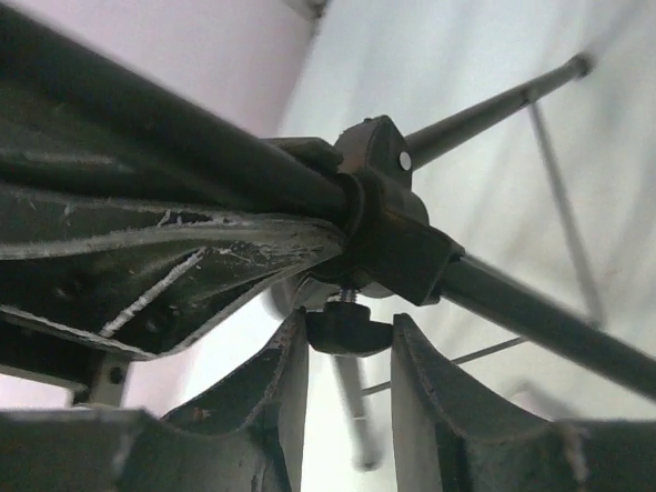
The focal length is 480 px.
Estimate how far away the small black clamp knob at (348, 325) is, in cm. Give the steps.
True size: about 1.5 cm
Endpoints: (346, 356), (350, 302)
Size in the image = sqrt((350 - 346)^2 + (356 - 302)^2) = 54 px
Distance from the camera = focal length * true size / size in the image = 480 * 1.5 / 54 = 13.3 cm
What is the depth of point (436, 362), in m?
0.101
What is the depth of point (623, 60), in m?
0.361
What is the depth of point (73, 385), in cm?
15.0
